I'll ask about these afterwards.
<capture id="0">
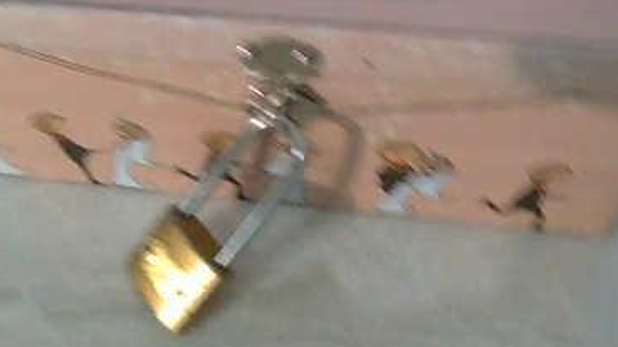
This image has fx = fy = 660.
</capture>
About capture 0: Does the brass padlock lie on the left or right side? left
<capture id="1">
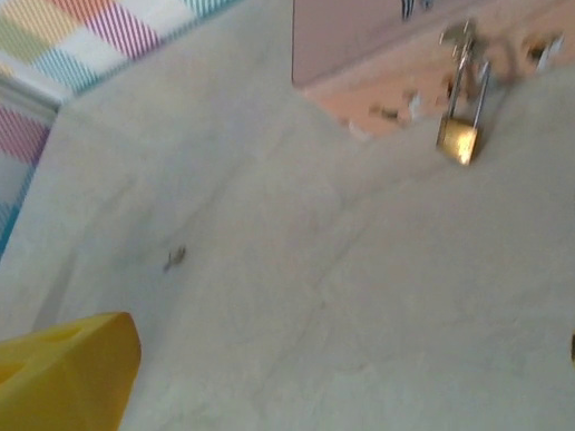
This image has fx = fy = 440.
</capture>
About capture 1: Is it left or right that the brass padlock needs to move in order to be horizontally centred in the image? left
